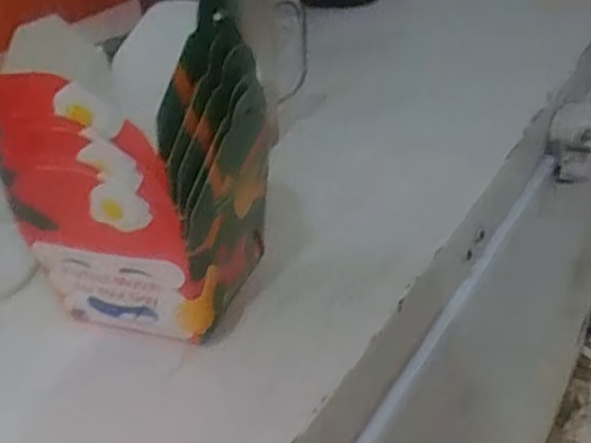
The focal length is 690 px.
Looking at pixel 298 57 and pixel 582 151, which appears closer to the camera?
pixel 298 57

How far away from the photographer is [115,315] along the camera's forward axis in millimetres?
382

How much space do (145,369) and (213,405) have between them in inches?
1.63

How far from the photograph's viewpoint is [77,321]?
15.69 inches

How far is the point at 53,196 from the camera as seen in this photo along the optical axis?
32.9 centimetres

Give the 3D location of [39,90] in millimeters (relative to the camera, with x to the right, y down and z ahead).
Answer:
(-110, -56, 296)

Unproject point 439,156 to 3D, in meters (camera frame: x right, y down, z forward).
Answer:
(0.215, -0.097, 1.055)

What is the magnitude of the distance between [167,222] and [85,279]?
0.075 metres

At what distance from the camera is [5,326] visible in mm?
405

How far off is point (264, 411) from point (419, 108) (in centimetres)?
64.2

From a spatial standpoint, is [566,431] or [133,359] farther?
[566,431]

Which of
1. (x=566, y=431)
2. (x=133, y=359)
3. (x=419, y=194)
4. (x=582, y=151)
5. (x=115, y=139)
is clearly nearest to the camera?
(x=115, y=139)

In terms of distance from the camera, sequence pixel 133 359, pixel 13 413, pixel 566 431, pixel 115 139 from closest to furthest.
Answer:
1. pixel 115 139
2. pixel 13 413
3. pixel 133 359
4. pixel 566 431

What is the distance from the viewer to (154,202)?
318 mm

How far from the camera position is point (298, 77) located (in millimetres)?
615

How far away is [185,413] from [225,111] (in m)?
0.156

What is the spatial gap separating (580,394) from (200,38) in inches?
53.08

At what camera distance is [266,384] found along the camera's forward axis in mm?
366

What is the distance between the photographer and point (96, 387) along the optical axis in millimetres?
350

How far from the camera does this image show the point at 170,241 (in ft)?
1.081

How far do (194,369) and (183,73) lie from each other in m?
0.158

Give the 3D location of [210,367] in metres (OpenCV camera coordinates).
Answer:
(-0.046, 0.079, 0.374)

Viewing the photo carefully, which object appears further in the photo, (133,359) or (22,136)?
(133,359)
